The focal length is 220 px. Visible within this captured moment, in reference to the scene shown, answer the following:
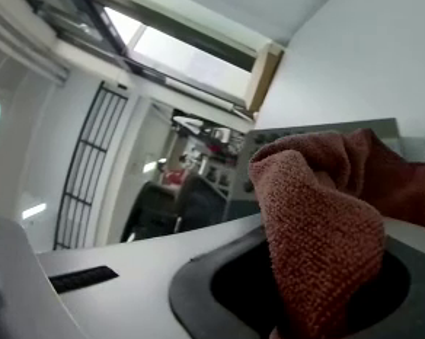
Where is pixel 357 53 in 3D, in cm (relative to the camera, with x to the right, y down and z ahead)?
(19.2, -15.9, 23.0)

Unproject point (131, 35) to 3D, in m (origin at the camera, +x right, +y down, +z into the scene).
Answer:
(-1.214, -1.660, 2.805)

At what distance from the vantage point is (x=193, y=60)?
108.36 inches

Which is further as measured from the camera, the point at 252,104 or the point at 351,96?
the point at 252,104

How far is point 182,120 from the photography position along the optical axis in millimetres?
3773

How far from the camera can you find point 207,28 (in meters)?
1.540

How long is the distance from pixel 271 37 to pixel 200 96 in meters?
3.010

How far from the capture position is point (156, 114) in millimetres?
4406

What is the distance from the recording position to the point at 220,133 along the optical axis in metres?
3.706

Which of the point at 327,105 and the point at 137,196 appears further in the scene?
the point at 137,196

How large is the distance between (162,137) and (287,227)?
4604 millimetres

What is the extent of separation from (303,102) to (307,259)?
1.260 ft

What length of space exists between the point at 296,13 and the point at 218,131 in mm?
3142

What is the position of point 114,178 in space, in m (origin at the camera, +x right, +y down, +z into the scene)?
(-1.961, 0.224, 4.820)

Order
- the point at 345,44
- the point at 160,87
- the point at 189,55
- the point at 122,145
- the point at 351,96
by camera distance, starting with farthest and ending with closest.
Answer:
the point at 122,145 > the point at 160,87 > the point at 189,55 > the point at 345,44 > the point at 351,96

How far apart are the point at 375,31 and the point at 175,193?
33.25 inches

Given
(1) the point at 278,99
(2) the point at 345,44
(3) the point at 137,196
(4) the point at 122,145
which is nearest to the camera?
(2) the point at 345,44

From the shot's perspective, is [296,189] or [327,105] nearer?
[296,189]

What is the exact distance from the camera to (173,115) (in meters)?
3.889

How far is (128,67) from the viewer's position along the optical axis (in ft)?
11.610

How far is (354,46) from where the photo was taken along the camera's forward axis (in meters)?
0.241

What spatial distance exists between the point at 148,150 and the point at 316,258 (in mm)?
4806

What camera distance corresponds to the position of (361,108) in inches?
8.07
